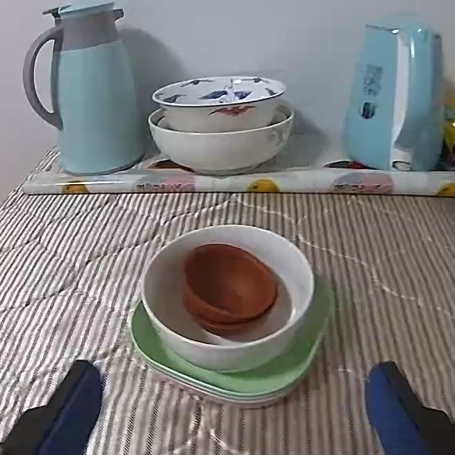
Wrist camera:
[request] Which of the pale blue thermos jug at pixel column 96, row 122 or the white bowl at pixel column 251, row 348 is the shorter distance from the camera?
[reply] the white bowl
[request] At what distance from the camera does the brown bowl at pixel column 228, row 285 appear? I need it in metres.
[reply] The depth is 0.323 metres.
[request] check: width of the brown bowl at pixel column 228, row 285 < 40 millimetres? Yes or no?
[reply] No
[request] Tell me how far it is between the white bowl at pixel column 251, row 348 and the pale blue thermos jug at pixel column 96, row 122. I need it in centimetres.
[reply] Close to 41.4 centimetres.
